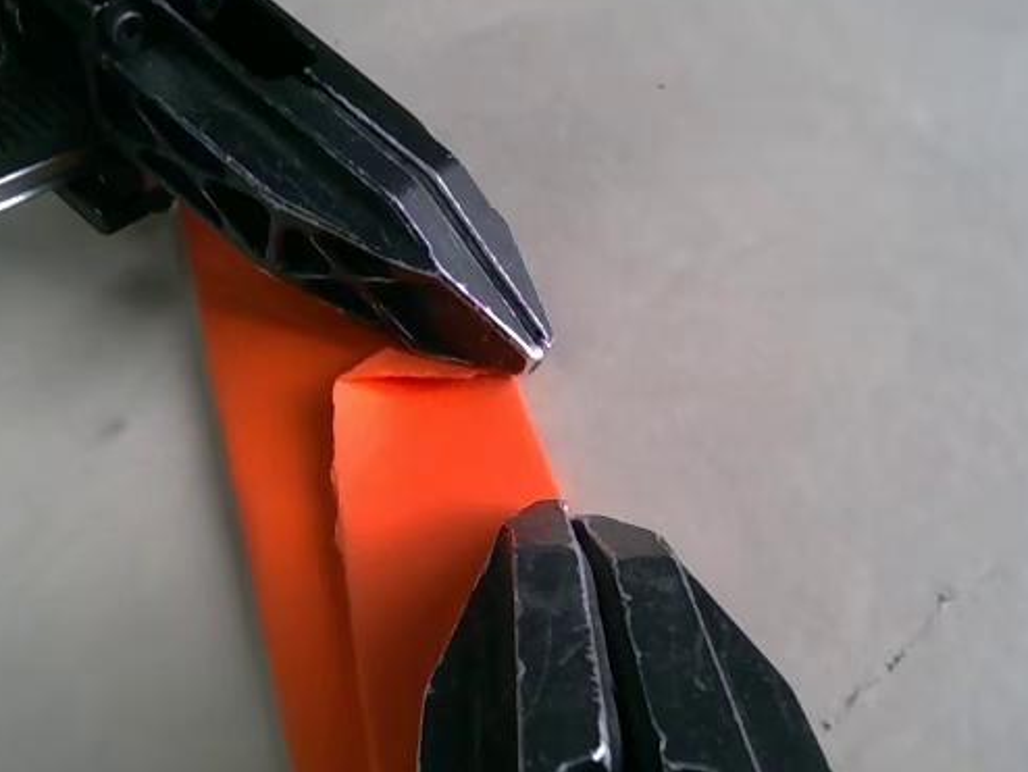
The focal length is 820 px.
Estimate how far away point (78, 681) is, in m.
0.097
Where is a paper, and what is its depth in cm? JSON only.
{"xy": [417, 546], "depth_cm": 10.5}
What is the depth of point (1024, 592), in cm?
9.8
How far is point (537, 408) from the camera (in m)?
0.117
